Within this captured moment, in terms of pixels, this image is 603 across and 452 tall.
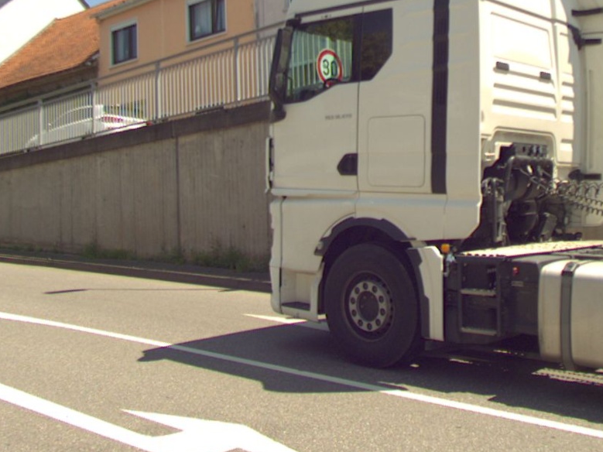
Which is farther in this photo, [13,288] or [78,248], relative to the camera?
[78,248]

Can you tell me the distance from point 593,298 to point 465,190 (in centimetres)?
122

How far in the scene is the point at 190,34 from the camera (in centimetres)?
2672

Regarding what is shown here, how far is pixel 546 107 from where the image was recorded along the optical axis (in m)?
5.30

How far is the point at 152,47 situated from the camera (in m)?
27.8

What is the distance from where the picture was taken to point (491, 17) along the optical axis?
566cm

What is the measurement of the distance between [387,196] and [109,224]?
11.5 m

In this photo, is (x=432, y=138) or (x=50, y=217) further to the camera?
(x=50, y=217)

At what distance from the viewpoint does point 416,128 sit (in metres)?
6.12

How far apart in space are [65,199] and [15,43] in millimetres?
25021

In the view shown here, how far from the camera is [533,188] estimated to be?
543cm

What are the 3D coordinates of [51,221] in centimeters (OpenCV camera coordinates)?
(-587, -11, 1857)

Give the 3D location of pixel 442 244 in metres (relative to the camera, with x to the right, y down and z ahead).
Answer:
(1.25, 0.15, 6.74)

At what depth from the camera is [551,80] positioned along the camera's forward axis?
5.28 m

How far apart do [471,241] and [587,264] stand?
859 mm

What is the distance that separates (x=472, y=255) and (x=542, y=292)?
61 cm

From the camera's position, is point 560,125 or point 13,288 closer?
point 560,125

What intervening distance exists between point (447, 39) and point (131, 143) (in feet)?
36.7

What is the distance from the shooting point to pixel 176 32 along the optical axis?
26931 mm

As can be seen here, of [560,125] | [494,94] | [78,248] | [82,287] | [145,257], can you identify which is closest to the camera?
[560,125]

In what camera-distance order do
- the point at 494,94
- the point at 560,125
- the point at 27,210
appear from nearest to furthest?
the point at 560,125 < the point at 494,94 < the point at 27,210

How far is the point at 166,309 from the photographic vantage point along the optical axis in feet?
33.9

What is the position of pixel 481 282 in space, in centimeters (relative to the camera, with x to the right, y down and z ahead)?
(135, 41, 575)
